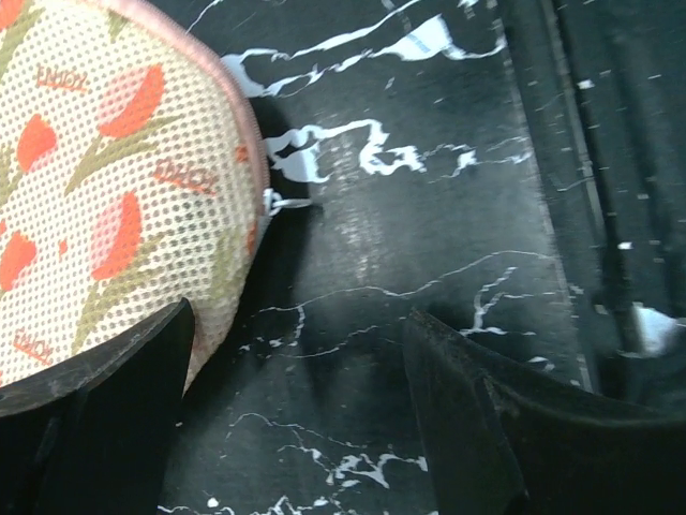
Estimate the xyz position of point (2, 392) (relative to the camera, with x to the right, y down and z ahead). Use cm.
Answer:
(-6.0, 2.4, 7.6)

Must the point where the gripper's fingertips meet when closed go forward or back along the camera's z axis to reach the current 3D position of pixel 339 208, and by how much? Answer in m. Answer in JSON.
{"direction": "forward", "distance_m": 0.026}

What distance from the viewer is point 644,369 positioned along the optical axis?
0.491 ft

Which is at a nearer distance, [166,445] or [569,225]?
[166,445]

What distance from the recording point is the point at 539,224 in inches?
6.21

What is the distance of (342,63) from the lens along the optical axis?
175 millimetres

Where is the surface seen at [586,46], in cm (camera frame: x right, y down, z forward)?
(7.9, -6.8, 15.7)

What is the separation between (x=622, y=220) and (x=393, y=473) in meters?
0.114

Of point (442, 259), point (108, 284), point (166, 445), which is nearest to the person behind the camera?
point (166, 445)

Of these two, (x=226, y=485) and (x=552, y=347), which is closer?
(x=552, y=347)

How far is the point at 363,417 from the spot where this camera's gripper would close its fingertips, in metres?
0.050

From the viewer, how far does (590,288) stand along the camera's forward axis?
0.505ft

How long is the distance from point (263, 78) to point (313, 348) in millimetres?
107

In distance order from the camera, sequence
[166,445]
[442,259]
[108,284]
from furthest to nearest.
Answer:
[442,259] → [108,284] → [166,445]

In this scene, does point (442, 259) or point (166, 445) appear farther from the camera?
point (442, 259)

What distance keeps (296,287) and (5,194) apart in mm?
115

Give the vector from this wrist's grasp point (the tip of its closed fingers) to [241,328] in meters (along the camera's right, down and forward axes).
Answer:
(-0.025, 0.008, 0.034)

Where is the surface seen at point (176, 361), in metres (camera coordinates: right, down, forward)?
(-0.048, 0.030, 0.130)

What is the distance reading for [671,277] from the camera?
5.87 inches

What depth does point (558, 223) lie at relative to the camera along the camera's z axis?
157mm

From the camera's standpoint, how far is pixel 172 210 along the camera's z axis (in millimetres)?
140

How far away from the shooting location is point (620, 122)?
0.154 m

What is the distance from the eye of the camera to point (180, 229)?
5.52 inches

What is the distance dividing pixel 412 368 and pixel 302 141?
9.4 cm

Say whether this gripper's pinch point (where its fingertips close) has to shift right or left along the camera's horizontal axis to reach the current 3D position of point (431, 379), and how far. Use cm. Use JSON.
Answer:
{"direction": "right", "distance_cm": 3.8}

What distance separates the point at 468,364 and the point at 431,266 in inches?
2.81

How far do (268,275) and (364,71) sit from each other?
0.085 meters
